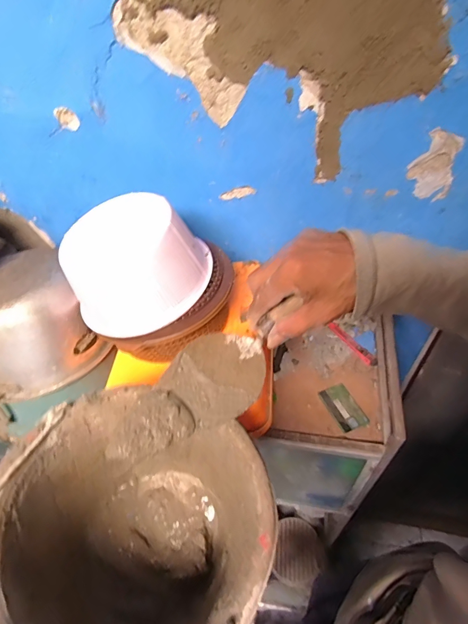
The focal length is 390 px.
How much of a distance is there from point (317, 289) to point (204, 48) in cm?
40.2

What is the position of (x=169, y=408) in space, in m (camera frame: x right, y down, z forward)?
(-0.057, 0.085, 0.343)

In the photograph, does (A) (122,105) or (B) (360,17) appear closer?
(B) (360,17)

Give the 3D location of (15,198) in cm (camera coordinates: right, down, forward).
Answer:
(-42.9, -22.2, 76.3)

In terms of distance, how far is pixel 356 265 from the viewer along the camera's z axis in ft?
1.007

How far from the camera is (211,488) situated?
1.470 feet

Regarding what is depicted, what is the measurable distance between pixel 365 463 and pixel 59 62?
0.783 m

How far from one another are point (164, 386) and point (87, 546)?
0.224 metres

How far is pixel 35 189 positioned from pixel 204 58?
0.412m

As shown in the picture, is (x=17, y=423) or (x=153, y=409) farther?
(x=17, y=423)

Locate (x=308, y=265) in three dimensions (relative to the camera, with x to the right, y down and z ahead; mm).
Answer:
(59, -37, 309)

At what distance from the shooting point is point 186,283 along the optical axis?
1.723ft

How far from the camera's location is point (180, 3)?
0.483m

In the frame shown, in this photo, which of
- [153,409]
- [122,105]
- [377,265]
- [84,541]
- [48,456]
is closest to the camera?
[377,265]

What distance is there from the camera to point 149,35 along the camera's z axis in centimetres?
51.4

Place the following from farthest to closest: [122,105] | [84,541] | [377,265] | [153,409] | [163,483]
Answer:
[122,105]
[163,483]
[84,541]
[153,409]
[377,265]

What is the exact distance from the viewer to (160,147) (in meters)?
0.625

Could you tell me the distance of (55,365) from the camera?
59.6 centimetres

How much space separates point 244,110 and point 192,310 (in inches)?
11.88

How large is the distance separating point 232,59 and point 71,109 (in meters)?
0.264

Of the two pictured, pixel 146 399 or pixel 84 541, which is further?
pixel 84 541

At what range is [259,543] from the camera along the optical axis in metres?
0.323

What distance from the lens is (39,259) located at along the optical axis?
25.27 inches
